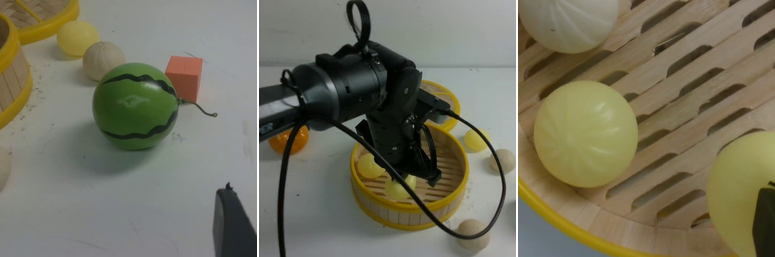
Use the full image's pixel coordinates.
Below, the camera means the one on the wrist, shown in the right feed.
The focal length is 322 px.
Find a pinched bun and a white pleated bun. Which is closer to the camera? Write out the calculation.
Pinched bun: pixel (758, 164), depth ≈ 11.9 cm
White pleated bun: pixel (568, 21), depth ≈ 15.3 cm
Comparison: 11.9 < 15.3
Closer to the camera: pinched bun
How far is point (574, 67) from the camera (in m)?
0.19
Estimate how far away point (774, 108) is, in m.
0.19
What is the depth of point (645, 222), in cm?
19.6
